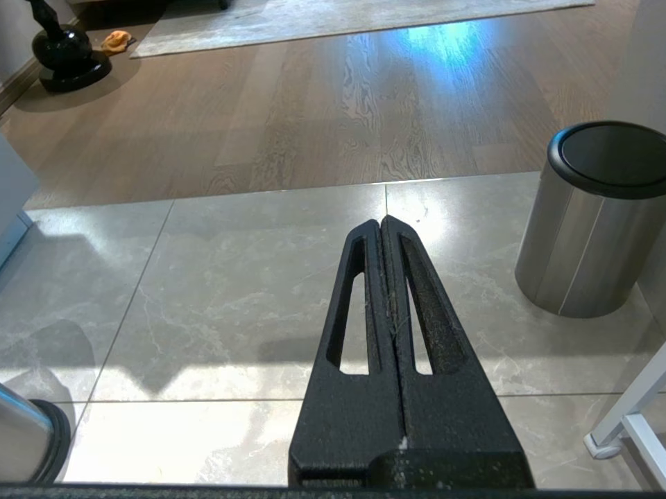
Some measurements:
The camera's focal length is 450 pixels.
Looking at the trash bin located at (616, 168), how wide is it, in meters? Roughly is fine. 0.20 meters
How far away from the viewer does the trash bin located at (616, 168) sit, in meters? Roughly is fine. 0.69 meters
